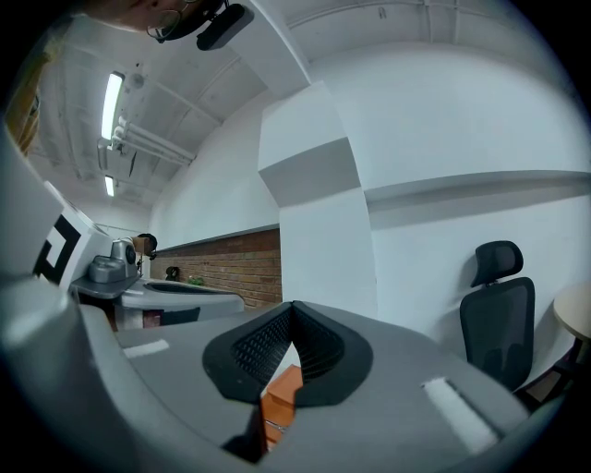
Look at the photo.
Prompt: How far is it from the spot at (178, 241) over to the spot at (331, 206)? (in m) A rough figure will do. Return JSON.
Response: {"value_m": 2.0}

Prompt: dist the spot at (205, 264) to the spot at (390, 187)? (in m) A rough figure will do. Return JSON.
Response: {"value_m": 1.7}

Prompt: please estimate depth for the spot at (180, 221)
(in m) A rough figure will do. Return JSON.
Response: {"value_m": 1.6}

